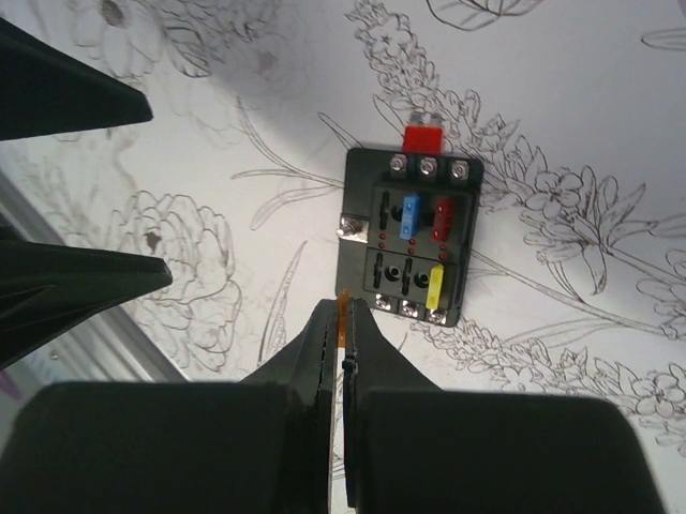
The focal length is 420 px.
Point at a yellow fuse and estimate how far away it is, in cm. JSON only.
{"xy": [436, 272], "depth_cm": 18.8}
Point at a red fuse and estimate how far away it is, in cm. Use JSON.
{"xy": [444, 206], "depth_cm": 18.1}
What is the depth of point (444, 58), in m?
0.20
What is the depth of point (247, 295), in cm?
27.9
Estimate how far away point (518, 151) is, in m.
0.19
